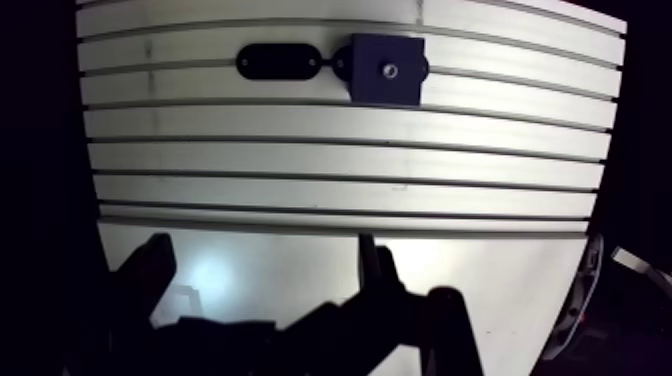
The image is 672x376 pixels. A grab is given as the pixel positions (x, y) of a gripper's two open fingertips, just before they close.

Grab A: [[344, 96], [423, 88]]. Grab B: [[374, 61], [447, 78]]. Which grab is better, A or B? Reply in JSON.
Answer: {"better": "A", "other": "finger_hits_object"}

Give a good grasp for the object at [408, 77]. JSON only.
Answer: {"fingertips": [[383, 28], [385, 106]]}

